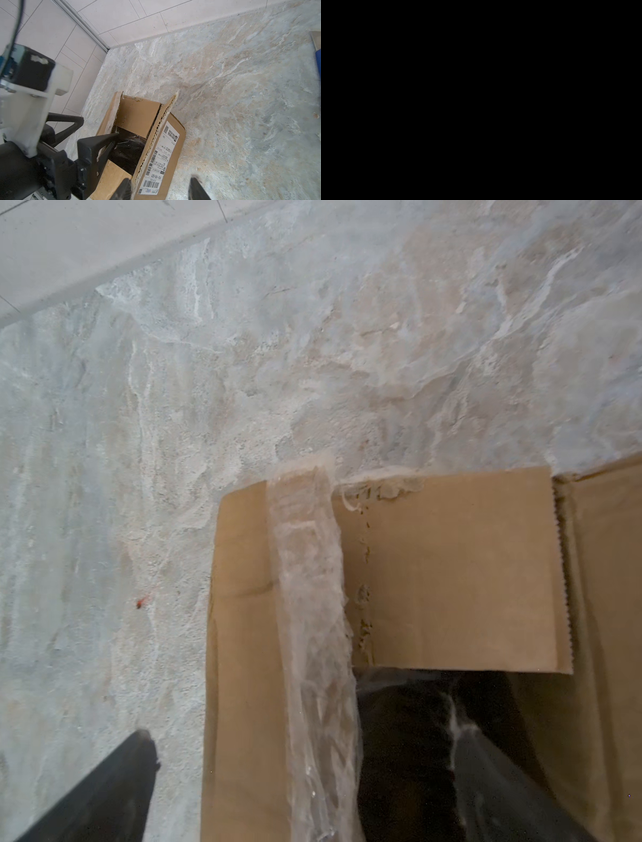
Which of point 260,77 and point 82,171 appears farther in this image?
point 260,77

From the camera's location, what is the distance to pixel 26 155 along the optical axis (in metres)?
0.126

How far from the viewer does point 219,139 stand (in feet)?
1.026

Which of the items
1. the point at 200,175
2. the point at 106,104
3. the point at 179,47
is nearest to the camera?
the point at 200,175

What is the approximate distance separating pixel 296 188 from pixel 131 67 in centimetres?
58.6

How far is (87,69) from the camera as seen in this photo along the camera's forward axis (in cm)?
73.2

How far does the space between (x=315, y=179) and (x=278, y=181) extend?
50mm

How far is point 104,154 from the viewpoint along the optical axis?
0.186 meters

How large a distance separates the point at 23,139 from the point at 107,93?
0.486 m

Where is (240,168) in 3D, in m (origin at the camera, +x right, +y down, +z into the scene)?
(0.164, 0.133, 0.270)

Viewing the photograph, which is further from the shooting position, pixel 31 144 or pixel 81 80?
pixel 81 80

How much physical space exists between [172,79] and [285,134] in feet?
1.011

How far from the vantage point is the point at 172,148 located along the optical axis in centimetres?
29.2

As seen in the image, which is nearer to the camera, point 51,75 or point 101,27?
point 51,75

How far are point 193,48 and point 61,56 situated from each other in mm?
599

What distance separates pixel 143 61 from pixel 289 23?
0.453m

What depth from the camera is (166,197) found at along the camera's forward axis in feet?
1.002

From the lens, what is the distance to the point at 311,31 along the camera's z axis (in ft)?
1.083

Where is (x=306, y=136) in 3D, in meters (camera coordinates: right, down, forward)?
(0.269, 0.064, 0.251)

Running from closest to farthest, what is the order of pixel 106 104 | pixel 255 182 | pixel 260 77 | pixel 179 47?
pixel 255 182 < pixel 260 77 < pixel 179 47 < pixel 106 104

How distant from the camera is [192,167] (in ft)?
1.022

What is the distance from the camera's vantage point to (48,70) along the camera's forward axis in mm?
128

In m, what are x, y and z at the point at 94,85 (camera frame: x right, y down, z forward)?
(-0.337, -0.066, 0.679)
